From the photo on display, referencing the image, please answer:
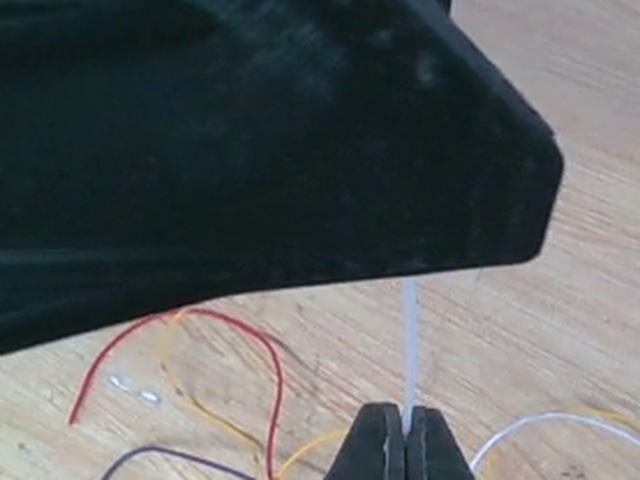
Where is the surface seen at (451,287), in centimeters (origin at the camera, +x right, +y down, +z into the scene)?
(5.9, 2.1, 39.8)

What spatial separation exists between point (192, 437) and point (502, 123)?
32.5 cm

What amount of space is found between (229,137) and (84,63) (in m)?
0.012

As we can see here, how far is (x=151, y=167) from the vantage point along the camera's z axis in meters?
0.072

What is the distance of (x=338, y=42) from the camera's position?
6.7 centimetres

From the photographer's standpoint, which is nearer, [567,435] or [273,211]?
[273,211]

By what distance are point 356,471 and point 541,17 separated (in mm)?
399

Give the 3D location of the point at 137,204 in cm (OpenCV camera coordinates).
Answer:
(-1.4, -0.3, 7.4)

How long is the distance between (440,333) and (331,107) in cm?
32.5

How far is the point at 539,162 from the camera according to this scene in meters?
0.080

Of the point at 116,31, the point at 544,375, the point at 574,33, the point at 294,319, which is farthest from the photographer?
the point at 574,33

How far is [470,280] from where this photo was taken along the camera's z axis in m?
0.399

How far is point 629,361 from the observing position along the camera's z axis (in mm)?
372

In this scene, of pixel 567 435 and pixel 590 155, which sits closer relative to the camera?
pixel 567 435

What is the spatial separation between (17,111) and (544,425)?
0.328m

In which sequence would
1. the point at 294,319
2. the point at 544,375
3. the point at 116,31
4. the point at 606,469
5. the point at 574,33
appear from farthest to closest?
the point at 574,33, the point at 294,319, the point at 544,375, the point at 606,469, the point at 116,31

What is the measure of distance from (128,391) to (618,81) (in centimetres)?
27.3

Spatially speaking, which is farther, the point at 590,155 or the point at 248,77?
the point at 590,155

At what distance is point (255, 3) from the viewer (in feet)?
0.213

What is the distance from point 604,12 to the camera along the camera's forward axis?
462mm

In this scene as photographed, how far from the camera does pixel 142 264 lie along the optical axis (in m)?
0.077

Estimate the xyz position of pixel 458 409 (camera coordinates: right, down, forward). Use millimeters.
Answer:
(58, 71, 371)

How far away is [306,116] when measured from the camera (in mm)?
71
